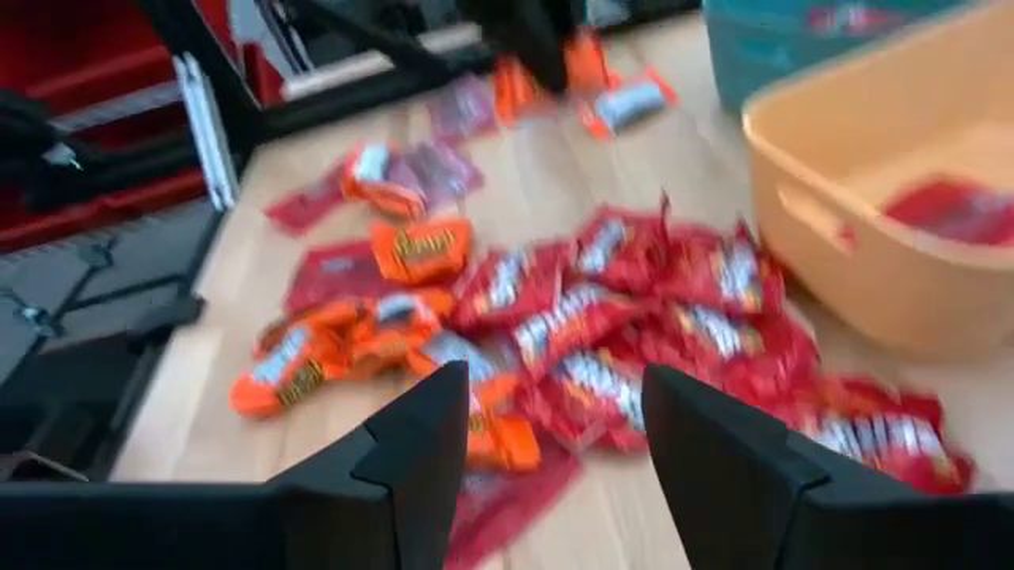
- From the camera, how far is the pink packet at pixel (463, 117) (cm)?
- about 50.4 centimeters
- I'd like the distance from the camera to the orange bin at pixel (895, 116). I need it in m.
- about 0.293 meters
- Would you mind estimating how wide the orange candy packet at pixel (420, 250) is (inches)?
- about 2.5 inches
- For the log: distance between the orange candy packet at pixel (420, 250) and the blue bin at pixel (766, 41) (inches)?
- about 10.4 inches
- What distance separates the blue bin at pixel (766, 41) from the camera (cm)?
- about 33.0 centimeters
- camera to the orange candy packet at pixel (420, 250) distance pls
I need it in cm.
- about 34.9 centimeters
